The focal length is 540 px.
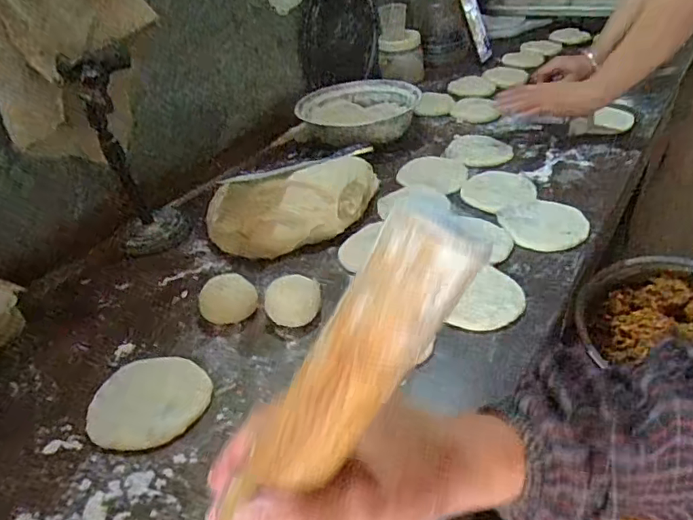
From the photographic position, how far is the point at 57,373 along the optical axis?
1.909ft

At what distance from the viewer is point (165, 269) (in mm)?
722

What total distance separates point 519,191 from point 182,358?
0.53 meters

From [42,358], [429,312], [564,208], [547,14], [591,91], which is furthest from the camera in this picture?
[547,14]

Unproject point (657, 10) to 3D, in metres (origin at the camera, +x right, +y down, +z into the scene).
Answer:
(0.448, -0.359, 0.751)

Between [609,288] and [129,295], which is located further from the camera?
[609,288]

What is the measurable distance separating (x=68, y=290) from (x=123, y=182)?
0.16 metres

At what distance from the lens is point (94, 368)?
0.59 metres

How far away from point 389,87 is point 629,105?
0.48 meters

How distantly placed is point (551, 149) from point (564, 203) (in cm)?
18.9

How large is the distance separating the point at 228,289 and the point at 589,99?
704 mm

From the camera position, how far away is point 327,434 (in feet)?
0.70

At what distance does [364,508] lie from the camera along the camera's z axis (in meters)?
0.23

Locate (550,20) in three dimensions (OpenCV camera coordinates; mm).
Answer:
(556, -652, 1435)

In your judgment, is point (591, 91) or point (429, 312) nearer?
point (429, 312)

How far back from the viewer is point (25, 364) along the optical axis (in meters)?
0.60

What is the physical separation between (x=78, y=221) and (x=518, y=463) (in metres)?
0.66

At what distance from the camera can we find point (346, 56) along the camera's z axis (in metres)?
1.21

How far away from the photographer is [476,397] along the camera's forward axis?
1.723ft

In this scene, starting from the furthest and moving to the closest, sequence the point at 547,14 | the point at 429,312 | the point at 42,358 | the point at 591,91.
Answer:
the point at 547,14, the point at 591,91, the point at 42,358, the point at 429,312

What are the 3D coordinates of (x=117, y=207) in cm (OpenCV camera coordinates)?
(-31.3, -7.2, 75.4)

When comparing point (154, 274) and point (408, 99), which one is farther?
point (408, 99)

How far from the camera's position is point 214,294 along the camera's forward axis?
0.62 metres
